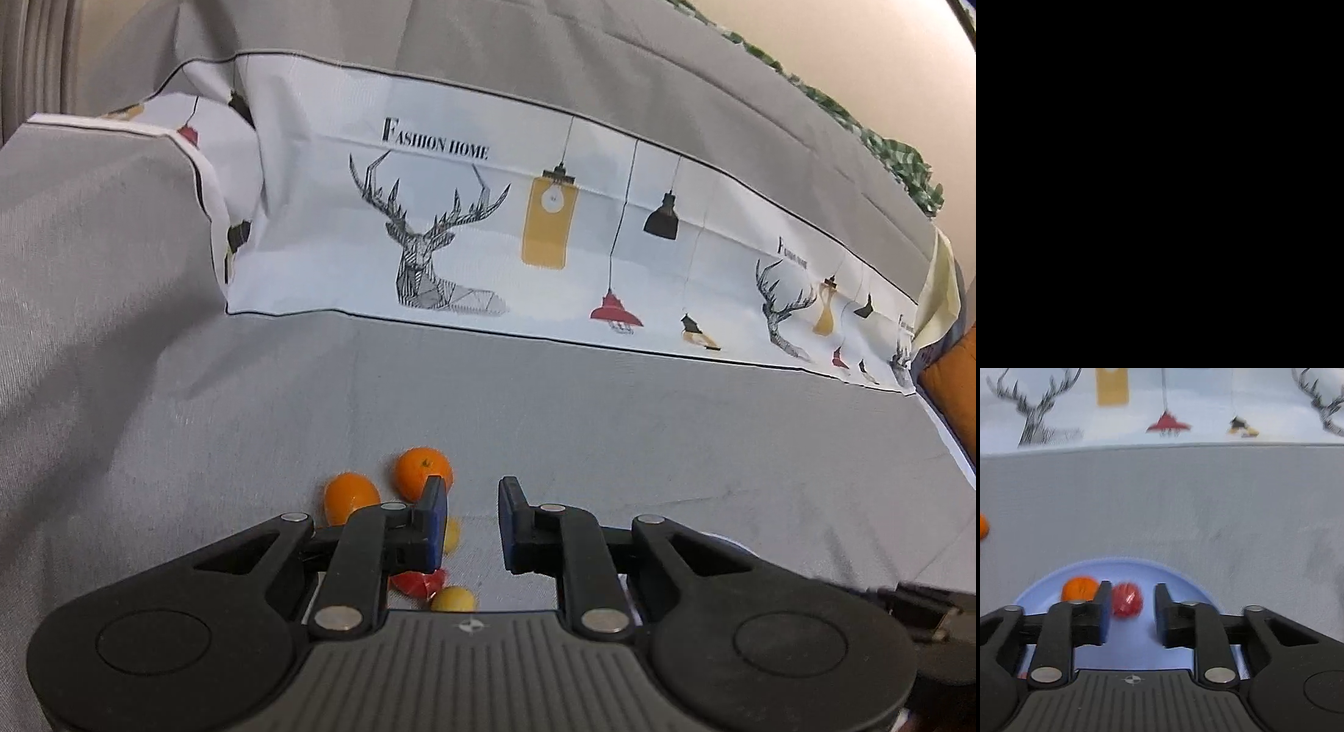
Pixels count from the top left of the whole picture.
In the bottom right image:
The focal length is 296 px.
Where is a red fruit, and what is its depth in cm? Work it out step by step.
Position in the image: (1127, 600)
Edges: (1127, 582), (1127, 618)
Span in the image = 618 − 582 = 36 px
True span ≈ 3.2 cm
Distance from the camera = focal length × true span / span in the image = 296 × 3.2 / 36 = 26.3 cm
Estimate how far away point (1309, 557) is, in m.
0.29
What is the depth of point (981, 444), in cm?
50.9
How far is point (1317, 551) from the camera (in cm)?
29.5
